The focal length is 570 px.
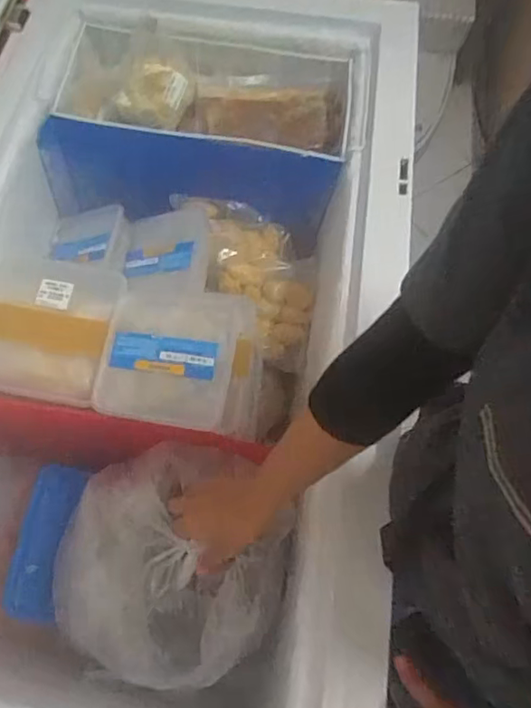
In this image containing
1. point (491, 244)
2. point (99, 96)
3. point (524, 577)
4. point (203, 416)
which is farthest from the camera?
point (99, 96)

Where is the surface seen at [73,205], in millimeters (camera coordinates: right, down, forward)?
(-336, -262, 926)

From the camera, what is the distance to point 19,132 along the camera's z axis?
2.649 ft

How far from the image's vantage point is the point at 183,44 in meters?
0.91

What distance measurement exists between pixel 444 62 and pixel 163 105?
1264 millimetres

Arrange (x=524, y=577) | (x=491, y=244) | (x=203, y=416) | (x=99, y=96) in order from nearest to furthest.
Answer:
(x=491, y=244) → (x=524, y=577) → (x=203, y=416) → (x=99, y=96)

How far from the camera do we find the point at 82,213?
93.4cm

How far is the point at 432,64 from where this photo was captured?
6.018 feet

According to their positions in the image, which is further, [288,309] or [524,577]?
[288,309]

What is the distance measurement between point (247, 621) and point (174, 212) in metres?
0.62

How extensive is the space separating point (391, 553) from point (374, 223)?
445mm

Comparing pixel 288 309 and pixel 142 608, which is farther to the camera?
pixel 288 309

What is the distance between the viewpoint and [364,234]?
0.79m

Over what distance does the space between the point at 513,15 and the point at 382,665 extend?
1890 millimetres

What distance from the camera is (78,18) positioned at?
0.90m

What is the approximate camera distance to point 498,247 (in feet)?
0.99

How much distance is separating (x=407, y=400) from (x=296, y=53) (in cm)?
71.2

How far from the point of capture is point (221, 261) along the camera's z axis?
3.012ft

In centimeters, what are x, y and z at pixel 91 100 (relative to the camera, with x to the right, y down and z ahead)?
(-29.0, -42.5, 88.2)

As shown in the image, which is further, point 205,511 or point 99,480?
point 99,480

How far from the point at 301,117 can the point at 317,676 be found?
0.81 metres

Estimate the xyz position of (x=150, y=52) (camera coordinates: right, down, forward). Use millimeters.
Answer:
(-194, -503, 897)

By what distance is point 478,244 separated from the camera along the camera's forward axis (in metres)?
0.31
